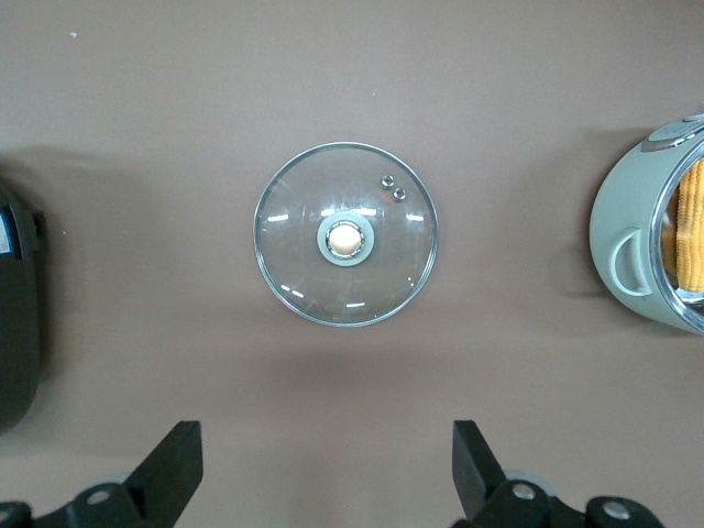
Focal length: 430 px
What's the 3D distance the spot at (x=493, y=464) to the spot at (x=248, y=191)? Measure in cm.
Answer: 48.7
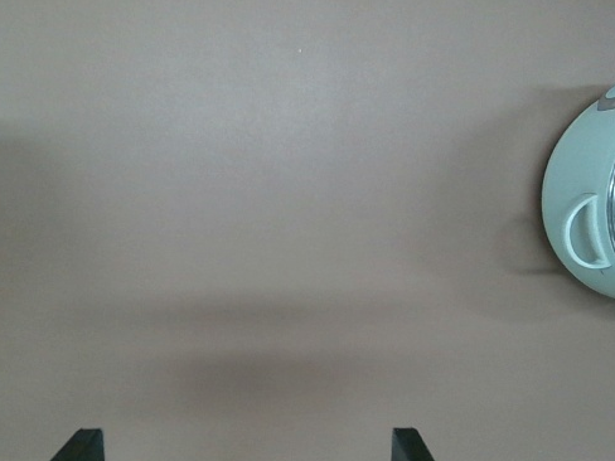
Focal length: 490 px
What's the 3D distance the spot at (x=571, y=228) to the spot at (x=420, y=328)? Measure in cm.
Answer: 19.7
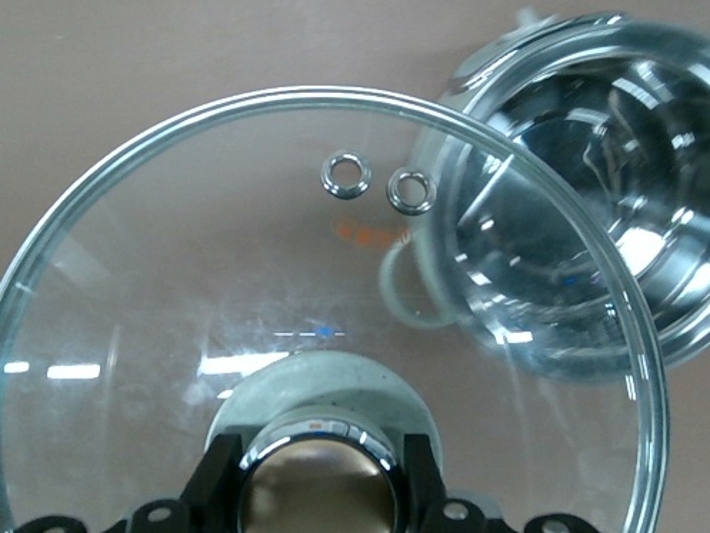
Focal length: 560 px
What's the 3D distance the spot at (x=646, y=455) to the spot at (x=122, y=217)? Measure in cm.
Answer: 21.3
